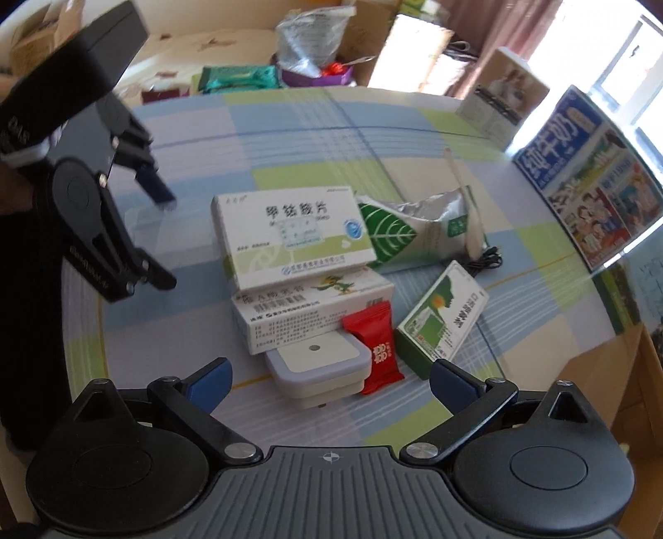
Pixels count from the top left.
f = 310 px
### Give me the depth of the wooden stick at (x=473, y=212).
Around 322 mm.

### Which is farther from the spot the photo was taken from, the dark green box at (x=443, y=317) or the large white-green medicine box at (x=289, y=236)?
I think the dark green box.

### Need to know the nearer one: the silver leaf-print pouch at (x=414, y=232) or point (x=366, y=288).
Should be point (x=366, y=288).

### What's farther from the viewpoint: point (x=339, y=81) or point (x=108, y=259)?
Point (x=339, y=81) is farther.

